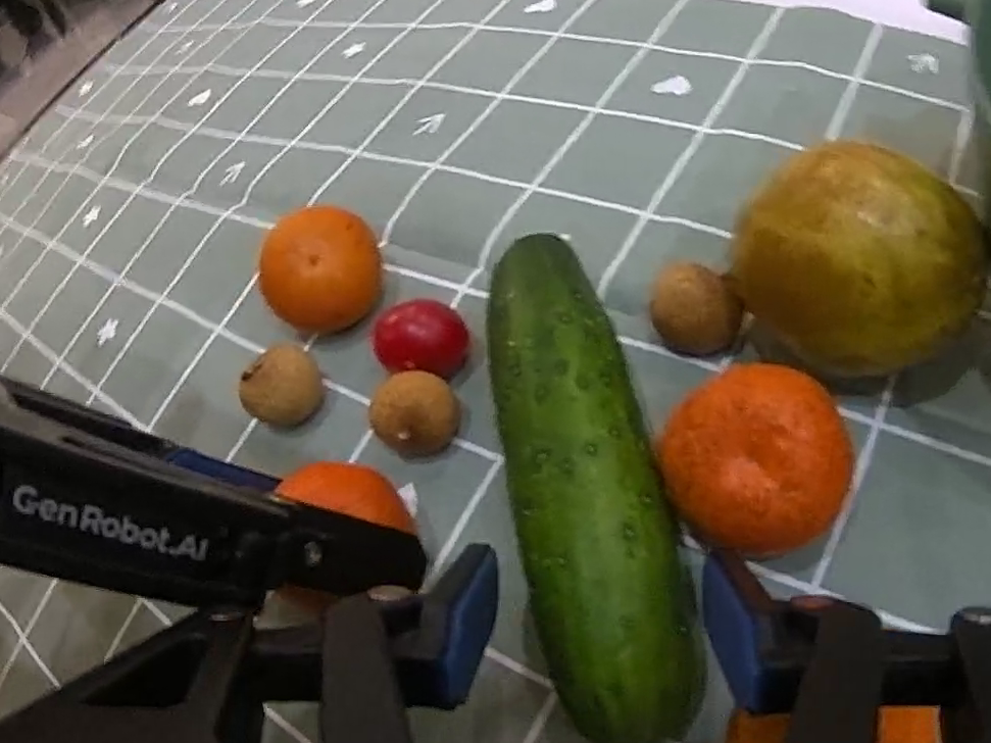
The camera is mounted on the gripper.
Q1. For a two-finger grasp, how wide is the small red fruit at (419, 334)?
A1. Approx. 2.3 centimetres

Q2. Work out how far the small red fruit at (419, 334) is from the yellow-green round fruit at (856, 255).
A2. Approx. 13.2 centimetres

Q3. Can you see whether the yellow-green round fruit at (856, 255) or the small red fruit at (419, 334) is farther from the camera?
A3. The small red fruit

Q4. The cucumber at (612, 596) is how far from the camera?
A4. Approx. 16.4 centimetres

